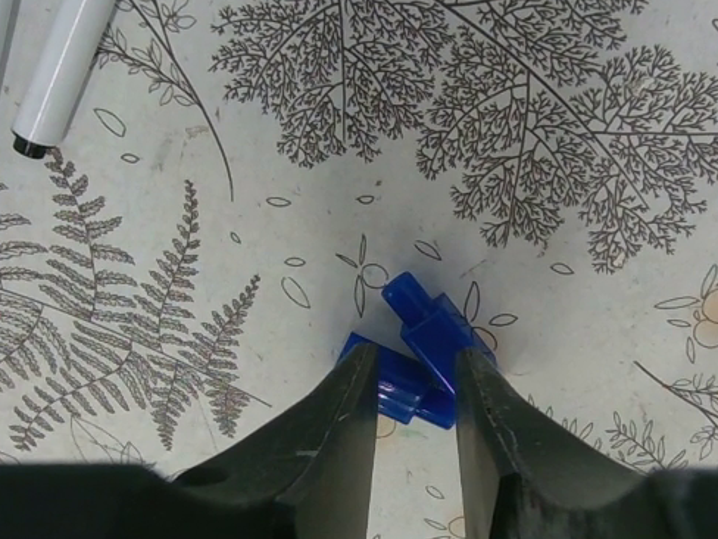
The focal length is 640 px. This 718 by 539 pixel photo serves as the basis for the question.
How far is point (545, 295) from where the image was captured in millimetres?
154

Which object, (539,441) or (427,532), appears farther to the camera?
(427,532)

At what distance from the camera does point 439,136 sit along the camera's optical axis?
14.6cm

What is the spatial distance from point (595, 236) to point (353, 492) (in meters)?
0.084

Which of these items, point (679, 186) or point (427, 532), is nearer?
point (679, 186)

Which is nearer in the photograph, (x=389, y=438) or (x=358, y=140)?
(x=358, y=140)

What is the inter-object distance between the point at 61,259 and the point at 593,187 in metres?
0.135

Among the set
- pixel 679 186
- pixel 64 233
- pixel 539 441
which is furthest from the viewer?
pixel 64 233

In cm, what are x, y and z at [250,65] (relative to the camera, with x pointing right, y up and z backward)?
(-2.4, 4.6, -14.8)

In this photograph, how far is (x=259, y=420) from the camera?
0.585 feet

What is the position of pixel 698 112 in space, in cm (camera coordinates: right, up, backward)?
(7.6, 3.5, -13.5)

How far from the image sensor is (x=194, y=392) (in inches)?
7.03

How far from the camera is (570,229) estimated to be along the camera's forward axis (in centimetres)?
14.8

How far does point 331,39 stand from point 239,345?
8.1 centimetres

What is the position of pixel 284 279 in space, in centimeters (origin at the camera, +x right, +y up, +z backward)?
(-1.8, -0.2, -16.4)

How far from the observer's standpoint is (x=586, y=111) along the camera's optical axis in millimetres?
139

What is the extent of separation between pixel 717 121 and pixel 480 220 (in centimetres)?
5.7

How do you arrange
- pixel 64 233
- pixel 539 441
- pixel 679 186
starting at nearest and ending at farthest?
1. pixel 539 441
2. pixel 679 186
3. pixel 64 233

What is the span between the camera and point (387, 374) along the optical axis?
0.161m

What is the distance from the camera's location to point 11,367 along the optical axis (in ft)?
0.607

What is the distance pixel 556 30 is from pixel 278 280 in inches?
3.47

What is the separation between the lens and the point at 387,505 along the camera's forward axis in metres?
0.181

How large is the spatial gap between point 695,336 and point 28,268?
0.172 m
